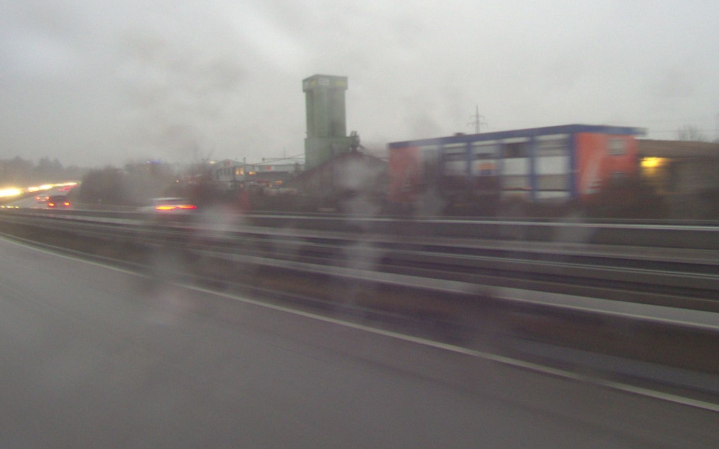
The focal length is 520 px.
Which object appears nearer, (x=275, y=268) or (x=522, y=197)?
(x=275, y=268)

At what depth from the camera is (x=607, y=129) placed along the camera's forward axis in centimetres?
4465

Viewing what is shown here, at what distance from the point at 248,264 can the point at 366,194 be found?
16.7 meters

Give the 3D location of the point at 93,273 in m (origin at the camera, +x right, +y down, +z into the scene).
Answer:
(-5.64, 0.98, 11.62)

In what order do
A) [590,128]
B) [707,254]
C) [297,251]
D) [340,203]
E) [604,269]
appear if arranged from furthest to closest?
[590,128] → [340,203] → [297,251] → [604,269] → [707,254]

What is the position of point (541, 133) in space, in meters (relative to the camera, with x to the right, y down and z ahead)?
(16.10, -7.77, 44.88)

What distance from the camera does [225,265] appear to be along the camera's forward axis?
1126cm

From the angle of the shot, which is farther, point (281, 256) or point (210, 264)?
point (210, 264)

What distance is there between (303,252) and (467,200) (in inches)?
602

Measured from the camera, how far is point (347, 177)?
28.7 metres

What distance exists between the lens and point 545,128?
145ft

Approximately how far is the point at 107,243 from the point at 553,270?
16104mm

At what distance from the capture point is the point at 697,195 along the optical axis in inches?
700

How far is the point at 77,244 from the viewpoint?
17.8 m

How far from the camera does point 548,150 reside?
44853 millimetres

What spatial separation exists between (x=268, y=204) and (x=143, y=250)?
18703 mm

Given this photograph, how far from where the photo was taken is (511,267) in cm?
607

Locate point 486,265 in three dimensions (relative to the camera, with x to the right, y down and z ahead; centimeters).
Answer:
(152, 47, 622)

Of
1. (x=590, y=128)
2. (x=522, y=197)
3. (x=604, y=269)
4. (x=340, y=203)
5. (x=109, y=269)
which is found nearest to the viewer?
(x=604, y=269)

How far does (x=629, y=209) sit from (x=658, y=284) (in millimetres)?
15187

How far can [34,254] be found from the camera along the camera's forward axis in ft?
52.3

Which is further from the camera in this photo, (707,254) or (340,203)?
(340,203)

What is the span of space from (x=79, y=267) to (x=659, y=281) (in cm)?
1201
